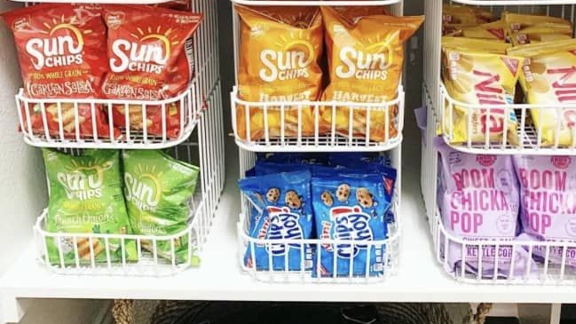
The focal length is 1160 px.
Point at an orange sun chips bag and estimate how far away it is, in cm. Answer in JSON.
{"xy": [279, 69], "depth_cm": 148.6}
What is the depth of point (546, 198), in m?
1.53
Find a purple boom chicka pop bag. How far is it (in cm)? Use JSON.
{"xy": [480, 215], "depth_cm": 153.7}
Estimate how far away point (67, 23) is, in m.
1.48
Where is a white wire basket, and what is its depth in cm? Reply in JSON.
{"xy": [118, 111], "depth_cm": 151.7}
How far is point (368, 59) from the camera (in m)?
1.48
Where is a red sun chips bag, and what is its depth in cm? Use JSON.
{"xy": [148, 64], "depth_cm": 148.3}
